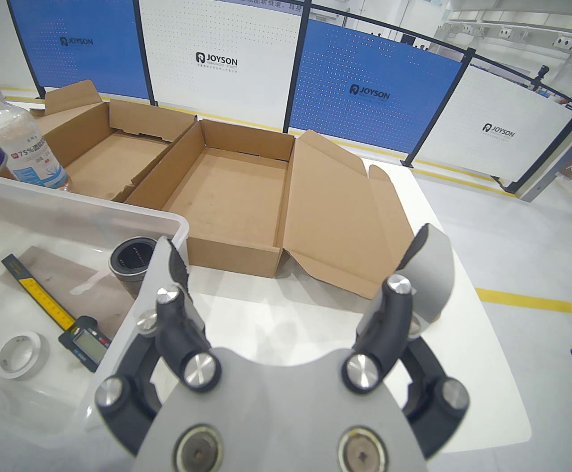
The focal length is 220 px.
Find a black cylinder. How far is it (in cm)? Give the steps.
Position in the image: (130, 259)
Edges: (121, 283), (138, 236)
Size in pixels = sqrt((138 - 121)^2 + (283 - 236)^2) = 50 px
Actual size ≈ 5.2 cm
Depth = focal length * actual size / size in pixels = 220 * 5.2 / 50 = 22.9 cm
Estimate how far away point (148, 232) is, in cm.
24.7
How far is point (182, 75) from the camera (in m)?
2.077
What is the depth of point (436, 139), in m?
2.229
